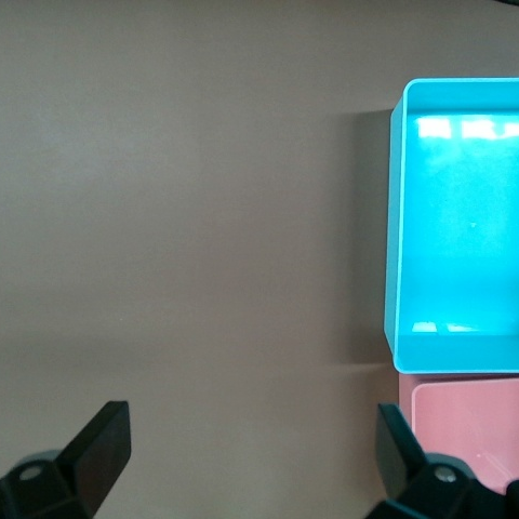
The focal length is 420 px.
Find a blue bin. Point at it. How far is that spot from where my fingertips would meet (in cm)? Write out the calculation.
Where the fingertips would meet: at (257, 413), depth: about 16.4 cm
Blue bin: at (506, 199), depth: about 54.0 cm
Forward = object depth - fingertip depth = 54.0 - 16.4 = 37.6 cm
Right of the fingertips: about 29.9 cm
Down from the fingertips: about -14.0 cm
Distance = sqrt(forward^2 + right^2 + down^2) = sqrt(37.6^2 + 29.9^2 + (-14.0)^2) = 50.0 cm
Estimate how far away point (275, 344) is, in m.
0.571
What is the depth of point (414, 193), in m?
0.542
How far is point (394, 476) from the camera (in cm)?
12.3
